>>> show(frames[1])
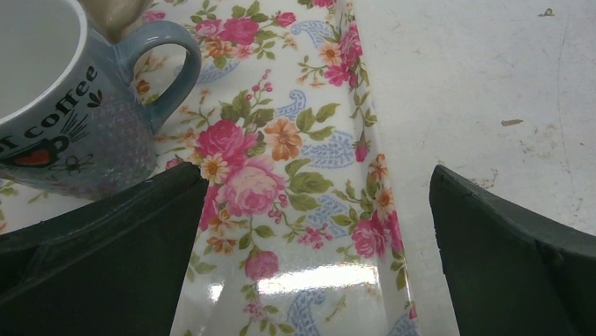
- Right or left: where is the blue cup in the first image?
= left
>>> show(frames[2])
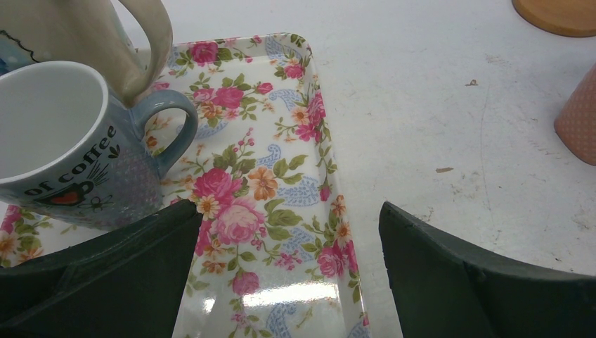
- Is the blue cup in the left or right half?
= left
